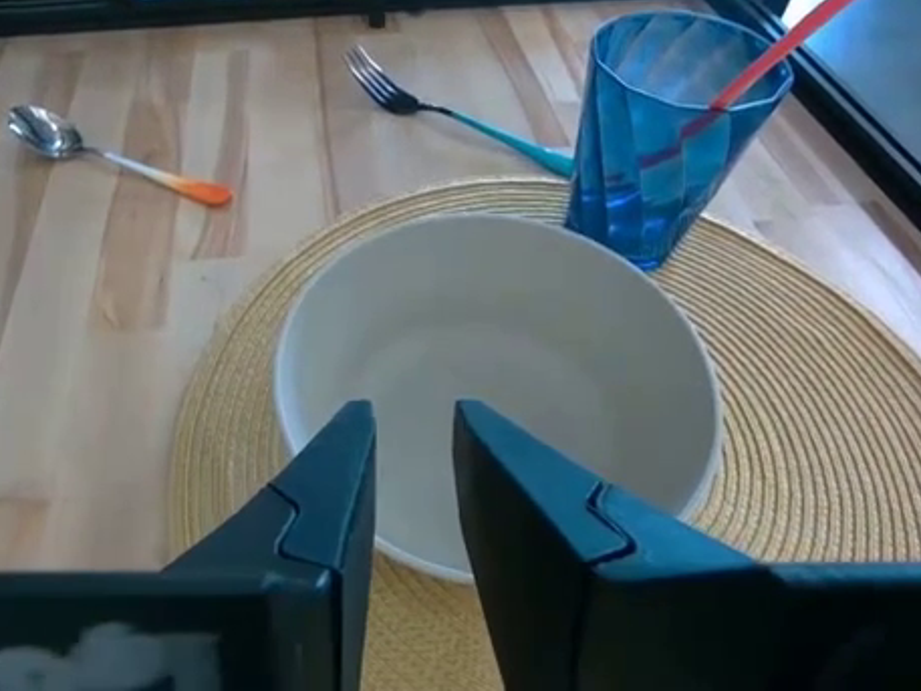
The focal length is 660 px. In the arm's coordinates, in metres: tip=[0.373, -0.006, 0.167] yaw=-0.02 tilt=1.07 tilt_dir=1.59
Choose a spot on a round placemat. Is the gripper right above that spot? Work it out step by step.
Round placemat: pixel (859, 480)
Spot straight below the gripper: (418, 683)
Gap right in the image ≈ 0.199 m
Gap up in the image ≈ 0.080 m
Image right, in the arm's axes = (cos(yaw), sin(yaw)) = (cos(-0.02), sin(-0.02)) = (1.000, -0.020)
Image up, in the arm's axes = (-sin(yaw), cos(yaw)) = (0.020, 1.000)
Move = gap right * image right + gap up * image up = 0.199 * (1.000, -0.020) + 0.080 * (0.020, 1.000) = (0.201, 0.076) m
New position = tip + move = (0.373, -0.006) + (0.201, 0.076) = (0.574, 0.070) m
Distance to move = sqrt(0.201^2 + 0.076^2) = 0.215 m
Lined up (within 0.02 m)? 0.215 >= 0.02, so no
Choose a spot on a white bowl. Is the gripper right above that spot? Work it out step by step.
White bowl: pixel (474, 307)
Spot straight below the gripper: (418, 683)
Gap right in the image ≈ 0.035 m
Gap up in the image ≈ 0.163 m
Image right, in the arm's axes = (cos(yaw), sin(yaw)) = (cos(-0.02), sin(-0.02)) = (1.000, -0.020)
Image up, in the arm's axes = (-sin(yaw), cos(yaw)) = (0.020, 1.000)
Move = gap right * image right + gap up * image up = 0.035 * (1.000, -0.020) + 0.163 * (0.020, 1.000) = (0.038, 0.162) m
New position = tip + move = (0.373, -0.006) + (0.038, 0.162) = (0.411, 0.156) m
Distance to move = sqrt(0.038^2 + 0.162^2) = 0.166 m
Lined up (within 0.02 m)? 0.166 >= 0.02, so no
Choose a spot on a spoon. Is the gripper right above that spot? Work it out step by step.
Spoon: pixel (49, 133)
Spot straight below the gripper: (418, 683)
Gap right in the image ≈ -0.228 m
Gap up in the image ≈ 0.316 m
Image right, in the arm's axes = (cos(yaw), sin(yaw)) = (cos(-0.02), sin(-0.02)) = (1.000, -0.020)
Image up, in the arm's axes = (-sin(yaw), cos(yaw)) = (0.020, 1.000)
Move = gap right * image right + gap up * image up = -0.228 * (1.000, -0.020) + 0.316 * (0.020, 1.000) = (-0.222, 0.321) m
New position = tip + move = (0.373, -0.006) + (-0.222, 0.321) = (0.151, 0.315) m
Distance to move = sqrt((-0.222)^2 + 0.321^2) = 0.390 m
Lined up (within 0.02 m)? 0.390 >= 0.02, so no
